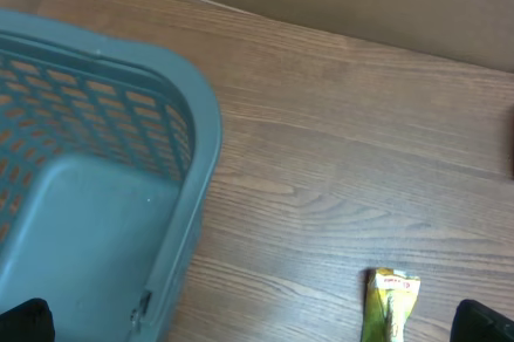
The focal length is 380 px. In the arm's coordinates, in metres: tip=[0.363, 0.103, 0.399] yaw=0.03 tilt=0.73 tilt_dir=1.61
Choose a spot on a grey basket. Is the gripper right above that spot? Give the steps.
Grey basket: pixel (45, 122)
Where the gripper would land: (244, 299)
Offset right in the picture ≈ -0.224 m
Offset up in the picture ≈ 0.188 m
Picture right, in the arm's axes = (cos(yaw), sin(yaw)) = (cos(0.03), sin(0.03)) = (1.000, 0.030)
Picture up, in the arm's axes = (-sin(yaw), cos(yaw)) = (-0.030, 1.000)
Move = offset right × picture right + offset up × picture up = -0.224 × (1.000, 0.030) + 0.188 × (-0.030, 1.000) = (-0.230, 0.181) m
Target = tip + move = (0.363, 0.103) + (-0.230, 0.181) = (0.133, 0.284) m
Length of the move = √((-0.230)² + 0.181²) = 0.293 m
Lined up (within 0.02 m)? 0.293 ≥ 0.02, so no
